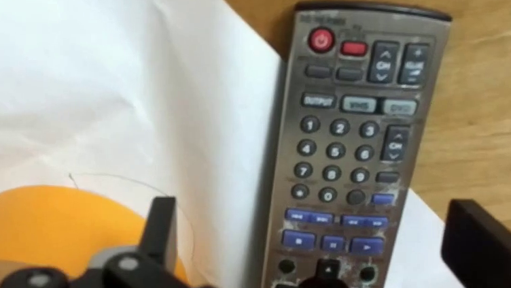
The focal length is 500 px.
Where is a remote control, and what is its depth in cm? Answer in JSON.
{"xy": [365, 52], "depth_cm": 16.7}
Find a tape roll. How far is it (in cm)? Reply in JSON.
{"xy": [45, 226], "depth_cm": 19.5}
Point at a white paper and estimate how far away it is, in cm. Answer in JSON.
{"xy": [73, 71], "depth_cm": 18.9}
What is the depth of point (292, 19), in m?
0.18
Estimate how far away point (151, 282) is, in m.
0.11
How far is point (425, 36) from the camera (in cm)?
16.3
